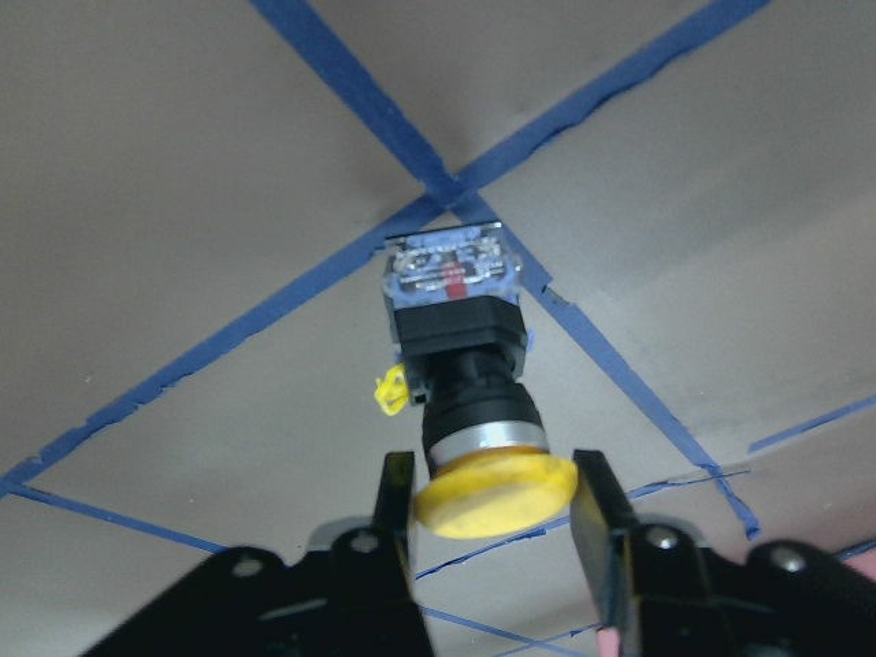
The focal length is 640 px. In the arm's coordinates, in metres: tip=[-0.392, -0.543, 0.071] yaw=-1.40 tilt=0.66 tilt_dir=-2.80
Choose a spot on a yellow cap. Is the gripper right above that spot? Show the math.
Yellow cap: pixel (507, 489)
Where the gripper would land: (495, 482)
Offset right in the picture: about 0.000 m
Offset up in the picture: about 0.018 m
Picture right, in the arm's axes = (cos(yaw), sin(yaw)) = (cos(-1.40), sin(-1.40)) = (0.170, -0.985)
Picture up, in the arm's axes = (-sin(yaw), cos(yaw)) = (0.985, 0.170)
Move = offset right * picture right + offset up * picture up = 0.000 * (0.170, -0.985) + 0.018 * (0.985, 0.170) = (0.018, 0.003) m
Goal = tip + move = (-0.392, -0.543) + (0.018, 0.003) = (-0.374, -0.540) m
Length of the move = sqrt(0.018^2 + 0.003^2) = 0.018 m
Lined up (within 0.02 m)? 0.018 < 0.02, so yes
